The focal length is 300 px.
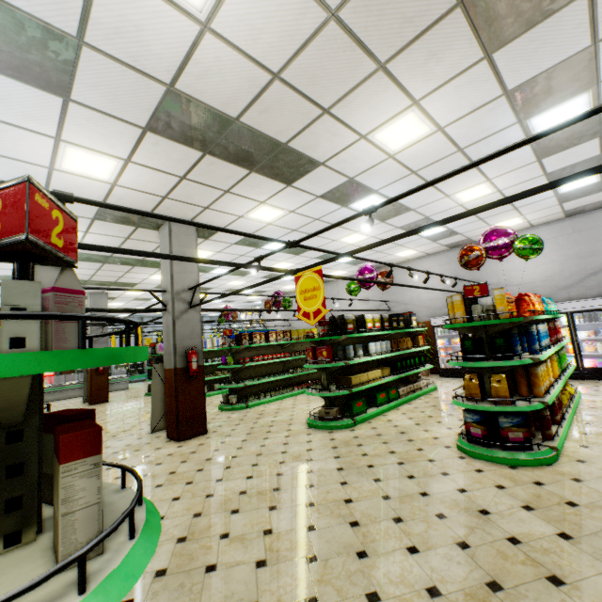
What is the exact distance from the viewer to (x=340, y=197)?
6.78 m

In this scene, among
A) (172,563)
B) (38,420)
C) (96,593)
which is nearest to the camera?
(96,593)

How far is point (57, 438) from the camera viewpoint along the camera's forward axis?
893mm

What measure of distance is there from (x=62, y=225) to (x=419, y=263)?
13529 mm

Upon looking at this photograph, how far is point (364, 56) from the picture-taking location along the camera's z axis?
3.42 m

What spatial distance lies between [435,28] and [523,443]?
5.14 meters

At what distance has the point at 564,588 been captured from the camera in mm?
2115

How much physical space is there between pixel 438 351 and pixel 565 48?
392 inches

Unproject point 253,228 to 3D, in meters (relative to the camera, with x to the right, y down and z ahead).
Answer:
(-1.27, -1.96, 8.08)

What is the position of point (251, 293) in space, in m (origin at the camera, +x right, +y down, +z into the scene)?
(-2.95, -0.48, 17.97)

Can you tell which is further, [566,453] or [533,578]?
[566,453]

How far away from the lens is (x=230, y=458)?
521 centimetres

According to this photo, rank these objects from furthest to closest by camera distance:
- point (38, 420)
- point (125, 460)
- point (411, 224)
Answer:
1. point (411, 224)
2. point (125, 460)
3. point (38, 420)

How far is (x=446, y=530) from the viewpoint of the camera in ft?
9.28

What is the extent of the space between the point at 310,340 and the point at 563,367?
210 inches

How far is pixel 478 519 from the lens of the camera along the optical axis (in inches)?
116

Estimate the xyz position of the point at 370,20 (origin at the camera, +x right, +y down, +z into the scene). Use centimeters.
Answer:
(69, -282, 303)

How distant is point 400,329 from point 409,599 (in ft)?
22.4

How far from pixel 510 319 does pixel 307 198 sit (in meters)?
4.50

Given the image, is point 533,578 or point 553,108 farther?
point 553,108

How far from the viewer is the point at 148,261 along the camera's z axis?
1012 centimetres

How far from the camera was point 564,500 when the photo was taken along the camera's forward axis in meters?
3.11

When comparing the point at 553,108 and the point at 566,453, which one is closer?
the point at 566,453
